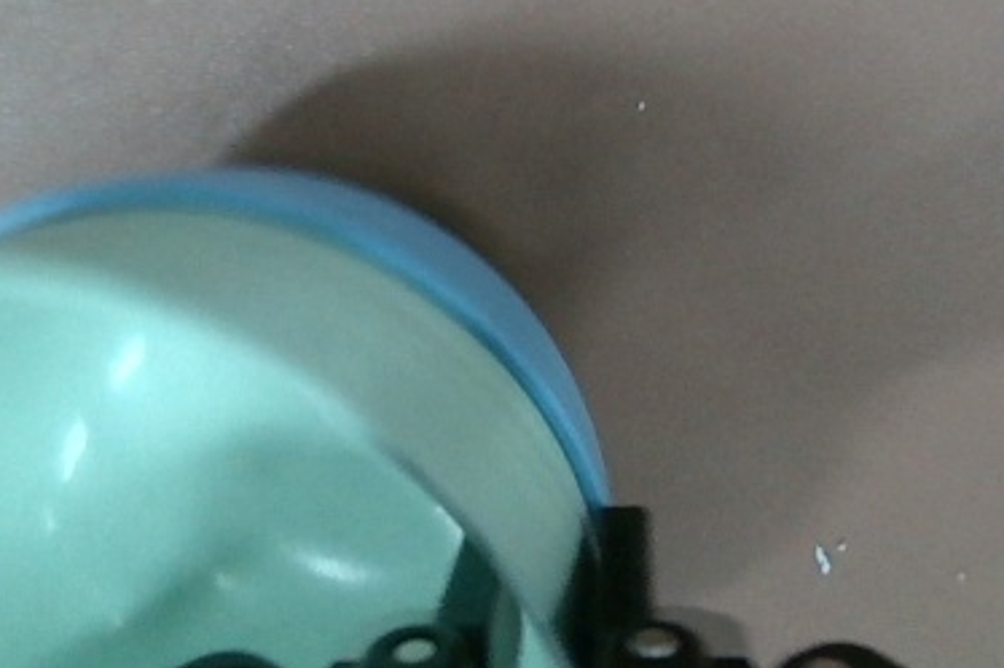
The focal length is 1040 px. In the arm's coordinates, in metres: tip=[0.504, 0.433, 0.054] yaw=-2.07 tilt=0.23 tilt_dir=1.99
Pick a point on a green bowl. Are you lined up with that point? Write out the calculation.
Green bowl: at (89, 452)
Where the gripper would land: (606, 395)
Offset right in the picture ≈ -0.097 m
Offset up in the picture ≈ -0.002 m
Picture right, in the arm's axes = (cos(yaw), sin(yaw)) = (cos(-2.07), sin(-2.07)) = (-0.479, -0.878)
Picture up, in the arm's axes = (-sin(yaw), cos(yaw)) = (0.878, -0.479)
Move = offset right × picture right + offset up × picture up = -0.097 × (-0.479, -0.878) + (-0.002) × (0.878, -0.479) = (0.045, 0.086) m
Goal = tip + move = (0.504, 0.433) + (0.045, 0.086) = (0.549, 0.519) m
Length of the move = √(0.045² + 0.086²) = 0.097 m
Lined up (within 0.02 m)? 0.097 ≥ 0.02, so no
